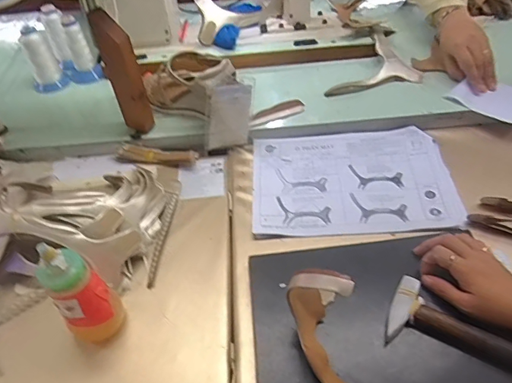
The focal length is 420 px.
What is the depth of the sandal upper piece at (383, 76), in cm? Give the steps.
Edges: (325, 92), (422, 77)
True size ≈ 18.4 cm
Size in pixels = √((422 - 325)² + (92 - 77)²) = 98 px
Distance = focal length · true size / size in pixels = 420 · 18.4 / 98 = 78.9 cm
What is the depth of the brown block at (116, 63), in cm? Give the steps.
Edges: (100, 8), (143, 134)
True size ≈ 20.9 cm
Size in pixels = √((143 - 100)² + (134 - 8)²) = 133 px
Distance = focal length · true size / size in pixels = 420 · 20.9 / 133 = 66.0 cm
